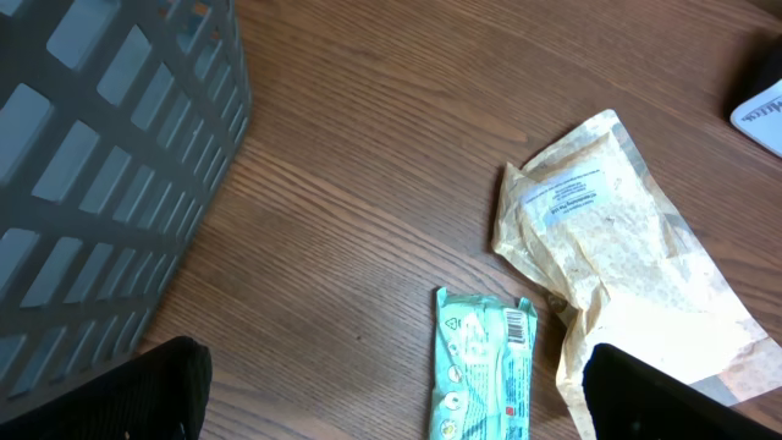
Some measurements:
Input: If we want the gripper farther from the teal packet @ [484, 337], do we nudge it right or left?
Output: left
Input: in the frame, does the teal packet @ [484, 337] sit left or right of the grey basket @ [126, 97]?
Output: right
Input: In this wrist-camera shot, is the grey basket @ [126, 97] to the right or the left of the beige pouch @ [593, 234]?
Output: left
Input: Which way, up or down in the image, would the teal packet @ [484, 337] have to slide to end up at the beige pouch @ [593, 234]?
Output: up
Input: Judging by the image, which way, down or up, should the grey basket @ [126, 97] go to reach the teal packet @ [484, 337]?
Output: down
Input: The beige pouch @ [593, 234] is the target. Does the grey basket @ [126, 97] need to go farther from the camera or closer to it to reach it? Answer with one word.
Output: farther
